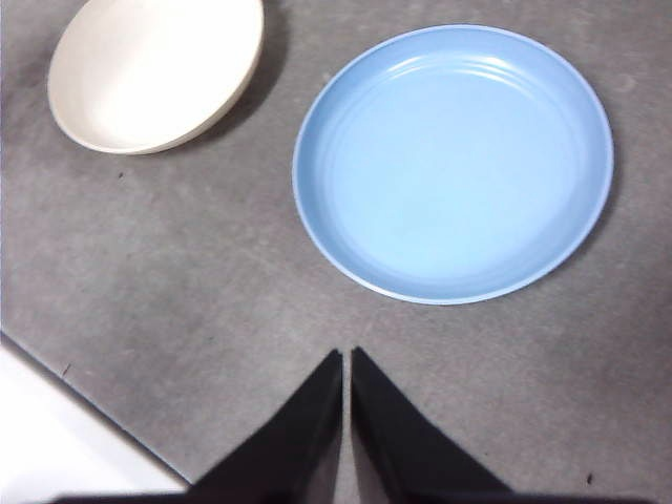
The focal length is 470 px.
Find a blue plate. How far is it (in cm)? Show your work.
Location: (454, 164)
Edge pixels: (292, 165), (613, 165)
Apparent span = 613 − 292 = 321 px
Physical span ≈ 20.0 cm
Distance = focal length × physical span / apparent span = 470 × 20.0 / 321 = 29.3 cm
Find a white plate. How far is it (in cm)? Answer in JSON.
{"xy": [156, 72], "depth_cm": 41.4}
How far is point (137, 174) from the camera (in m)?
0.39
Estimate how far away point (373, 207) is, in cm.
32.8
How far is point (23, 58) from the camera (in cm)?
47.4
